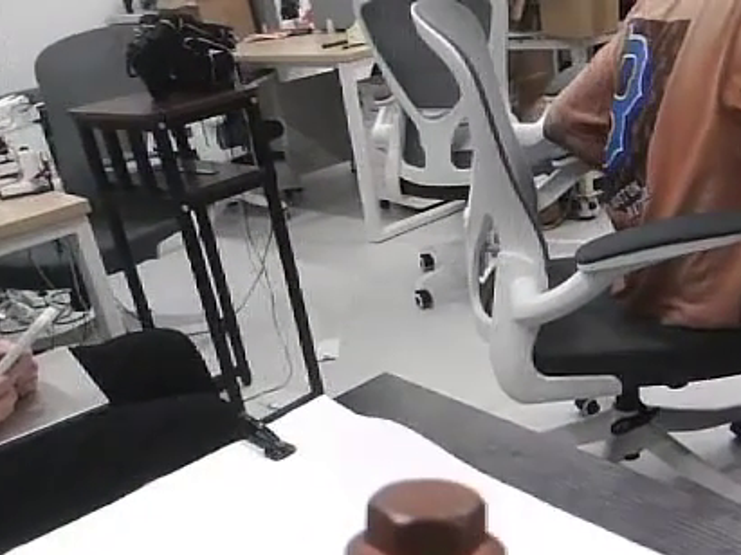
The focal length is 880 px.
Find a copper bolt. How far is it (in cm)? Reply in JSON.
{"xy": [428, 541], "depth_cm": 10.6}
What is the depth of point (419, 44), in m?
2.557
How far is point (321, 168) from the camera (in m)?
4.707
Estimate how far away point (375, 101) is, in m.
3.502
